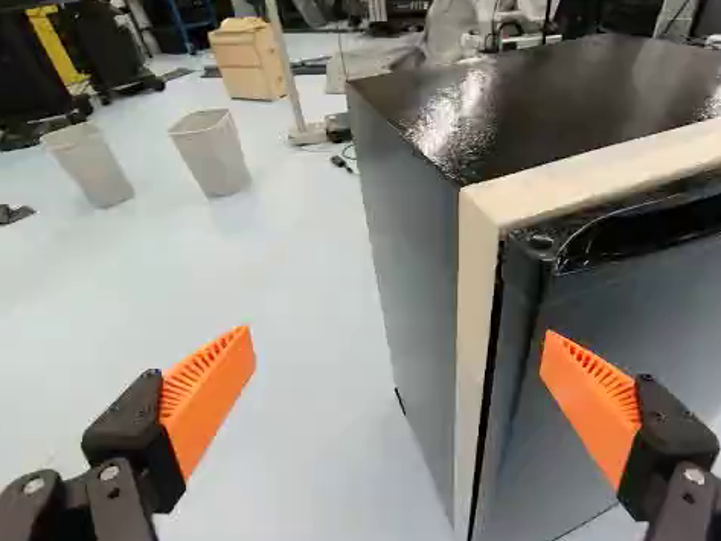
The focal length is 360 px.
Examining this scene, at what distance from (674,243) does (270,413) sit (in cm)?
104.6

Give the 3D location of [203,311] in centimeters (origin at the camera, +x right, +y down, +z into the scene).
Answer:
(-57.3, 15.2, 142.8)

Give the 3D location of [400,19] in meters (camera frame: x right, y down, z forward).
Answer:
(0.609, -3.838, 5.340)

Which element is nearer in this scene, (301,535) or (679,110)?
(679,110)

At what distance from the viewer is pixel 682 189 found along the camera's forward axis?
20.3cm

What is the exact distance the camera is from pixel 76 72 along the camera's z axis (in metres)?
4.378

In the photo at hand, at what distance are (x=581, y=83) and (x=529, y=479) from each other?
448 millimetres

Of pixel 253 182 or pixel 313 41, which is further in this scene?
pixel 313 41

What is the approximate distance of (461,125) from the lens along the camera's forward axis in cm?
31.9

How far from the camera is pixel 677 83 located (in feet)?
1.084

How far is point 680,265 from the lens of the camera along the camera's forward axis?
0.711 ft

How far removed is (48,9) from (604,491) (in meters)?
5.662

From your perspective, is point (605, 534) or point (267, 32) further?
point (267, 32)

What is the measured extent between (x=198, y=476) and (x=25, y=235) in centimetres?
195.7

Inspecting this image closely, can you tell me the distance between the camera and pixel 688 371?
0.353 meters

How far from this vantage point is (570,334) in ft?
0.760

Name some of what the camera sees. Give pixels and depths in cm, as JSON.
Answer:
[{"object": "fridge", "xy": [584, 102], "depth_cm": 32.0}]

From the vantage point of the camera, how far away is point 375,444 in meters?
0.935
